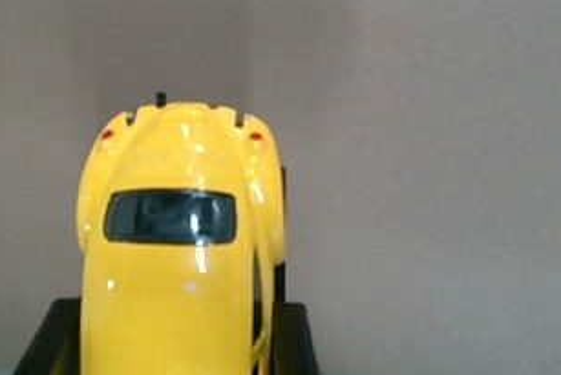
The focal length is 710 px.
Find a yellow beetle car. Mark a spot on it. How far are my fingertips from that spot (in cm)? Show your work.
Where the fingertips would meet: at (182, 342), depth ~ 16.4 cm
Yellow beetle car: at (181, 205), depth ~ 14.0 cm
Forward = object depth - fingertip depth = 14.0 - 16.4 = -2.4 cm
Right of the fingertips ~ 0.1 cm
Down from the fingertips ~ -3.6 cm
Straight-line distance = sqrt(forward**2 + right**2 + down**2) = sqrt((-2.4)**2 + 0.1**2 + (-3.6)**2) = 4.3 cm
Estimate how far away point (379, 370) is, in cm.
22.2
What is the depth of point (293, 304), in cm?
15.3
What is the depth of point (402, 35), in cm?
21.4
